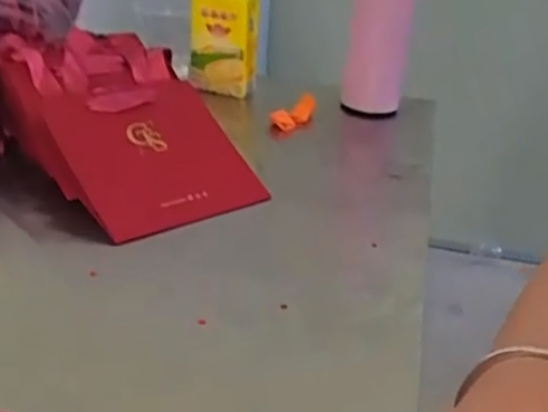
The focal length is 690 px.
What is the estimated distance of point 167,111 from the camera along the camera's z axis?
0.587 meters

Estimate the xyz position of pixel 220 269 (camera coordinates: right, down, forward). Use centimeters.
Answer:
(-3.7, 4.4, 47.5)

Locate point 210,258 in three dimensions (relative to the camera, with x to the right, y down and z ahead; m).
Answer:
(-0.044, 0.037, 0.485)

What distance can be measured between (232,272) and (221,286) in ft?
0.057

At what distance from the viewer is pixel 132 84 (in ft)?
2.000

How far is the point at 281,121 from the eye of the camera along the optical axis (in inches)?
28.03

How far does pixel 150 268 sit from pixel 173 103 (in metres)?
0.182

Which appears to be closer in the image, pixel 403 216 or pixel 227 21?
pixel 403 216

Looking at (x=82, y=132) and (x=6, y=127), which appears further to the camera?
(x=6, y=127)

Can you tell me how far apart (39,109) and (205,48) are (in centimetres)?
27.3

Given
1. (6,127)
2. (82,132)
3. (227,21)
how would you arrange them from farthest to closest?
(227,21) > (6,127) > (82,132)

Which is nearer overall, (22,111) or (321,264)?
(321,264)

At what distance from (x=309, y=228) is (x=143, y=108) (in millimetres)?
169

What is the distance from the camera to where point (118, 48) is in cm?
64.5

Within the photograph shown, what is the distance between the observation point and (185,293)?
441 millimetres

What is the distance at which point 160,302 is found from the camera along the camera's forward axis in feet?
1.422

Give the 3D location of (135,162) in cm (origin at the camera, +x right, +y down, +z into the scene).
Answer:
(-10.8, -3.3, 54.9)

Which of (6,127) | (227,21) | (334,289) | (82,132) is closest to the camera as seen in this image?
(334,289)

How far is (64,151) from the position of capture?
53.0cm

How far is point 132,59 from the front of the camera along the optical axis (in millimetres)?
638

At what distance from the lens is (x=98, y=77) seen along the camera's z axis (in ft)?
1.975

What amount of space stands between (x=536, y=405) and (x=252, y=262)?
287mm

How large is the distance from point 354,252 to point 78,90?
0.259 metres
